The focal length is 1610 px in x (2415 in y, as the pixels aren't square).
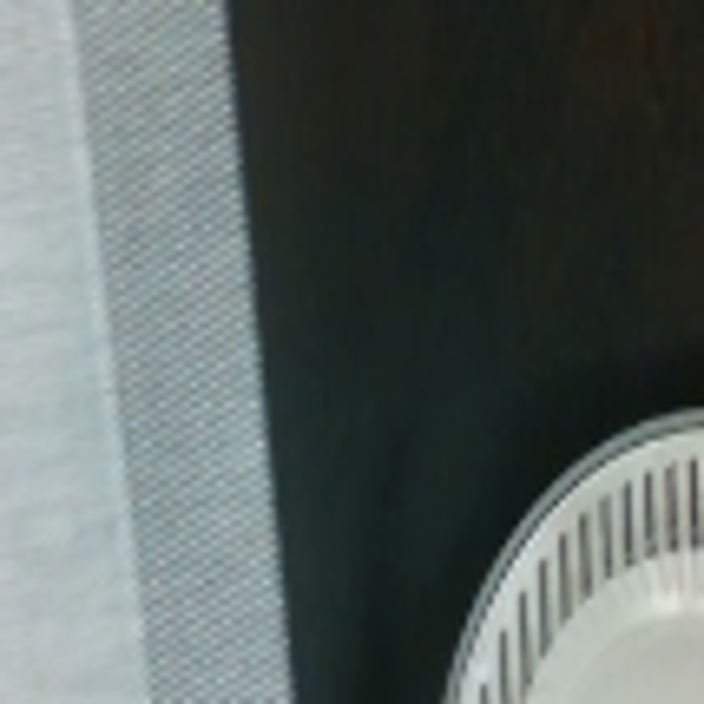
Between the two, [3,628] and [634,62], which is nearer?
[634,62]

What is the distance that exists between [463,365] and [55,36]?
12.6 centimetres

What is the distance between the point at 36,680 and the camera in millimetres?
463

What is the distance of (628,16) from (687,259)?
4.6 centimetres

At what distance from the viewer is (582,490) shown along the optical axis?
417 mm

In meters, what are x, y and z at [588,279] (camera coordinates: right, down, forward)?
(0.064, -0.013, 0.434)

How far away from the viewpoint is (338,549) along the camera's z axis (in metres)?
0.449

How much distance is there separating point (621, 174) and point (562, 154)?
16 mm

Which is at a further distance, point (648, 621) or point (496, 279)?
point (496, 279)

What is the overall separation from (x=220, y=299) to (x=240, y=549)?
4.7 centimetres

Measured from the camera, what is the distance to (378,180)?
1.430 ft

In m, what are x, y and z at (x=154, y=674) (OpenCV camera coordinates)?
(-0.056, 0.061, 0.459)

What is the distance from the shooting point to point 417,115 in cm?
43.3

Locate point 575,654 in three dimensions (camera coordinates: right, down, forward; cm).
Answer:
(5.7, 5.2, 41.1)

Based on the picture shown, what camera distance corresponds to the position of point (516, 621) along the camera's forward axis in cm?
42.1

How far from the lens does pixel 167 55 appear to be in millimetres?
437

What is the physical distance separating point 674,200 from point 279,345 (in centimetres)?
11.0

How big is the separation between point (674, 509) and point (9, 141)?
191mm

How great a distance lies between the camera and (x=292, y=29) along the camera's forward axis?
1.421 ft

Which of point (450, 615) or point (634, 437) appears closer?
point (634, 437)

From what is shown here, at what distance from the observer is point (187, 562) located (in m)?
0.454
